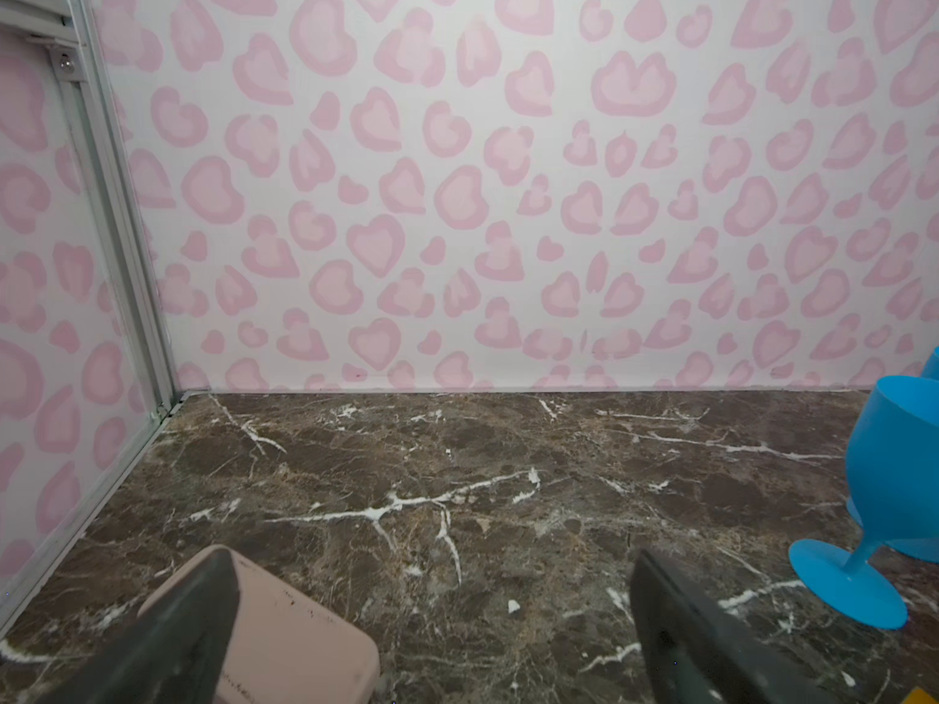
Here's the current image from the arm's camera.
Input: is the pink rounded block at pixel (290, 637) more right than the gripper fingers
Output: no
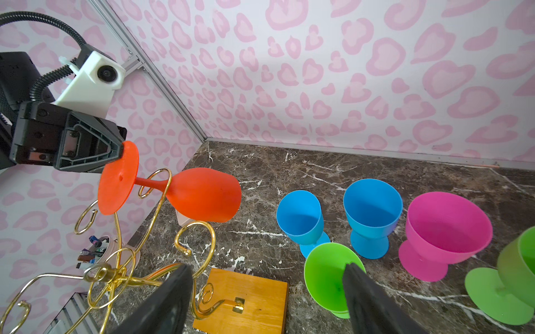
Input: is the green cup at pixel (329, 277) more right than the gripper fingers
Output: yes
